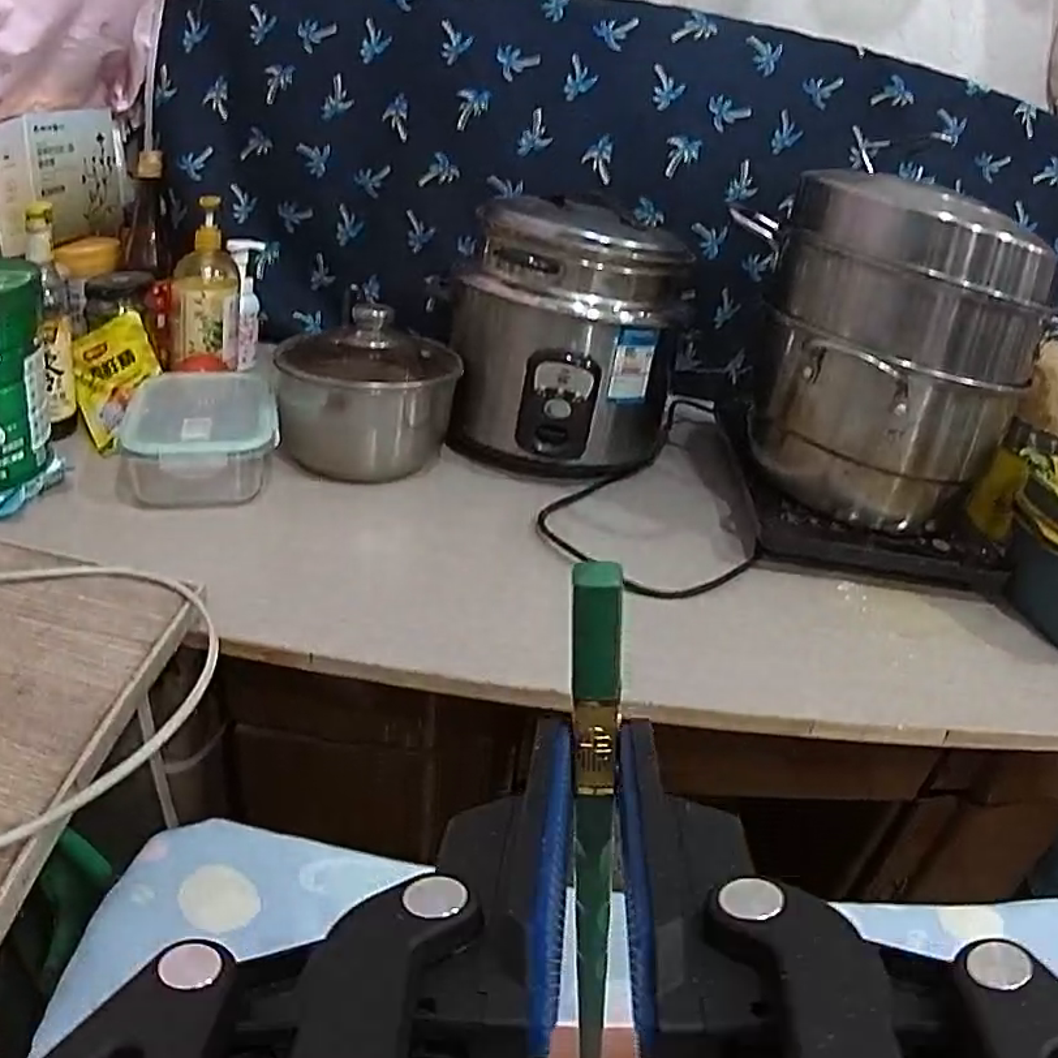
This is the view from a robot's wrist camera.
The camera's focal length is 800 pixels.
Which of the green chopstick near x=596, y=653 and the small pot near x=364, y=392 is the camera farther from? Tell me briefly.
Looks like the small pot.
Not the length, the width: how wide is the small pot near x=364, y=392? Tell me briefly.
Close to 6.7 inches.
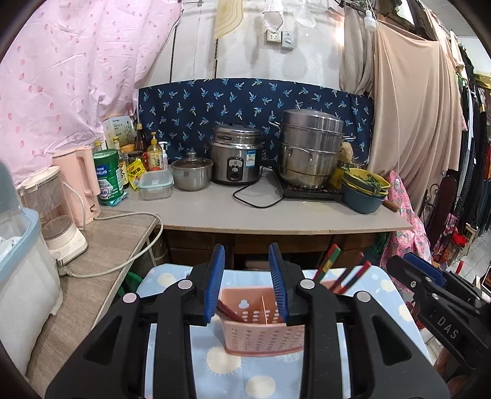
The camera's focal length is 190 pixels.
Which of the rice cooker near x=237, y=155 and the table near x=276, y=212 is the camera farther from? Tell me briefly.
Looks like the rice cooker.
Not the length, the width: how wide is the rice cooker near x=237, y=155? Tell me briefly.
Close to 9.0 inches.
